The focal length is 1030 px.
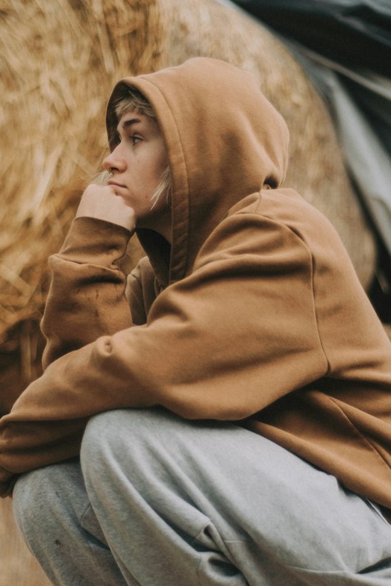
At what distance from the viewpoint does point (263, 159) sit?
1.26 metres

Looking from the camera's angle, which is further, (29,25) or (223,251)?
(29,25)

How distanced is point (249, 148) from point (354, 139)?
112cm

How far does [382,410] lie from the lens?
1.18 metres

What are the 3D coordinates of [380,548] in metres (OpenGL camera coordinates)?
(0.19, -0.27, -1.07)

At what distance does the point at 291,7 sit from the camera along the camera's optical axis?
2.34 meters

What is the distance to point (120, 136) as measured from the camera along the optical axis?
4.57ft

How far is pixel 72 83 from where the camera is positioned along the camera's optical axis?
1969 millimetres

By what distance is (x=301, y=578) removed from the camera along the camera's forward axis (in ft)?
3.43

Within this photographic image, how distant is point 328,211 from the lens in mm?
2242

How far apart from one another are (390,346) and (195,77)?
40cm

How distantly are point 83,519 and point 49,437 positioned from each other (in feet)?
0.33

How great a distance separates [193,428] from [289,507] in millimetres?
130

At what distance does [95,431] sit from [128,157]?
0.40 m

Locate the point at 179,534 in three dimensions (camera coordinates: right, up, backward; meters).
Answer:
(-0.02, -0.25, -1.04)

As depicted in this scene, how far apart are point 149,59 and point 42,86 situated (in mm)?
228

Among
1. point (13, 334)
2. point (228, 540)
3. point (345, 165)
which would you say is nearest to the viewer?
point (228, 540)

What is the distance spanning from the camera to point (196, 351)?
107 cm

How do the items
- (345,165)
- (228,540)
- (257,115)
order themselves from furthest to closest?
(345,165), (257,115), (228,540)

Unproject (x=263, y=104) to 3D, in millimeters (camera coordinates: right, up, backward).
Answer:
(84, 237, -1318)

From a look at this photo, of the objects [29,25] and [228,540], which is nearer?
[228,540]

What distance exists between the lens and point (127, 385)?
106 centimetres
